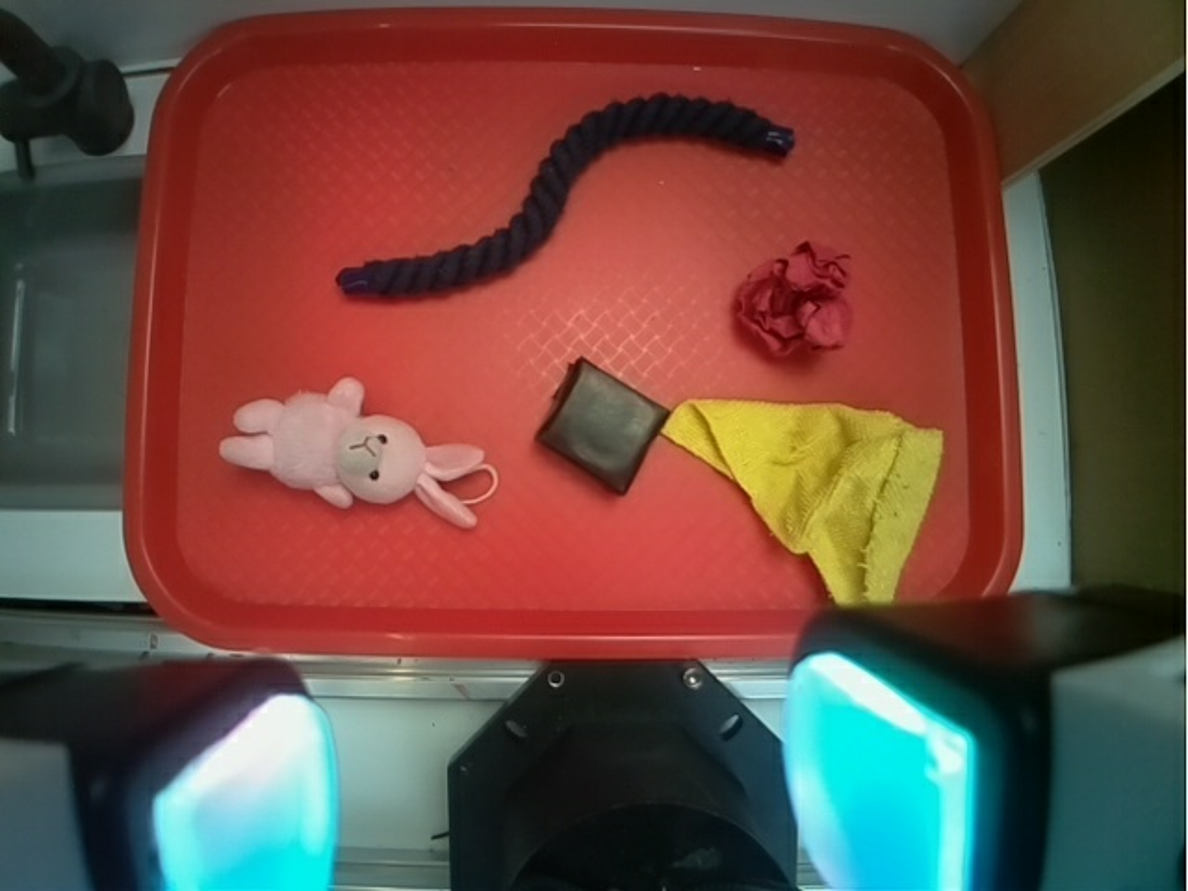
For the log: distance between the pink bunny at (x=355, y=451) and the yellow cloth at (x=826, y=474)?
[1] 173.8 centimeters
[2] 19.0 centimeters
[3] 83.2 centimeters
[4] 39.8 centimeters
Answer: [2]
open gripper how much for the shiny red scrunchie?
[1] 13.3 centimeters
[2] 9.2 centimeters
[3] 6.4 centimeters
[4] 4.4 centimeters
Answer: [4]
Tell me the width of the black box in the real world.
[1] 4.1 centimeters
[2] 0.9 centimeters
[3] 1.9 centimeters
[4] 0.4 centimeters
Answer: [1]
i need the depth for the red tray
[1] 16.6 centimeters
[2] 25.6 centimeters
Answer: [2]
